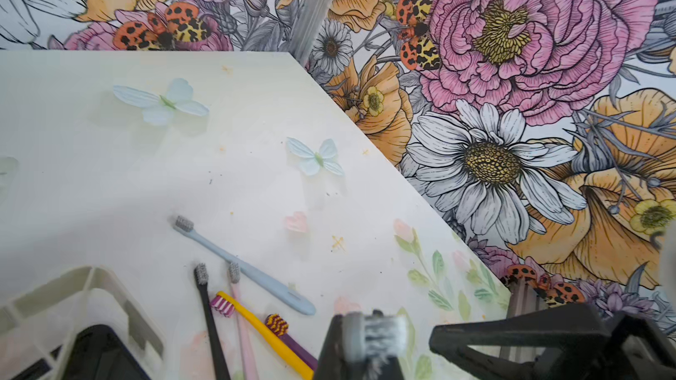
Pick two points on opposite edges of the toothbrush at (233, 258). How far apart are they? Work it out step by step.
Physical size ≈ 18.2 cm
Endpoints: (176, 220), (314, 313)
Apparent size = √((314 - 176)² + (313 - 220)²) = 166 px
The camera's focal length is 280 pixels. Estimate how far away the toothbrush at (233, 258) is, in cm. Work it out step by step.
Distance = focal length × physical size / apparent size = 280 × 18.2 / 166 = 30.7 cm
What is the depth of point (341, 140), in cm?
57.7
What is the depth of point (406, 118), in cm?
64.0
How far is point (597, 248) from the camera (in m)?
0.51
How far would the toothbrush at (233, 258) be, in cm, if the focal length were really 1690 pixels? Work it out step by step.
Distance = focal length × physical size / apparent size = 1690 × 18.2 / 166 = 185.3 cm
